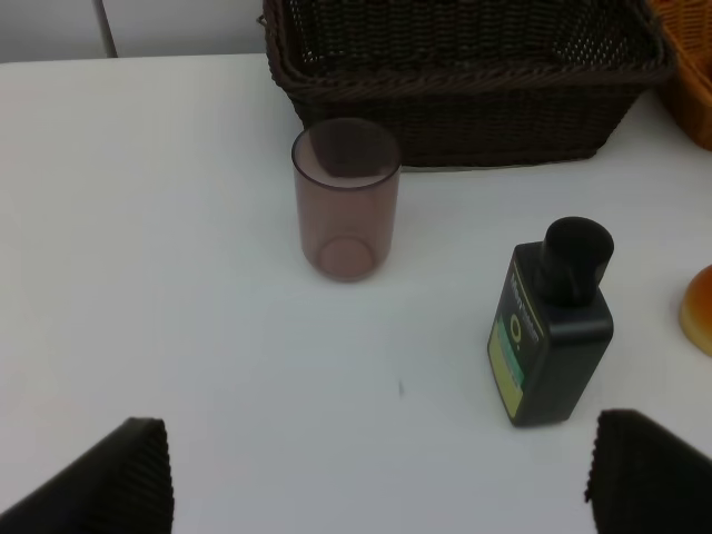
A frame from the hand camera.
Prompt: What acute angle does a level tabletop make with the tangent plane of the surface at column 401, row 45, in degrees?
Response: 71

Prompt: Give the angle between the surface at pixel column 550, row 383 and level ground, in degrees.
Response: 88

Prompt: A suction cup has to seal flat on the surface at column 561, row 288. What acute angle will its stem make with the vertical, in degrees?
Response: 88

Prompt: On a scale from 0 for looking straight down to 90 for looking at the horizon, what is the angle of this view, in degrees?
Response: 40

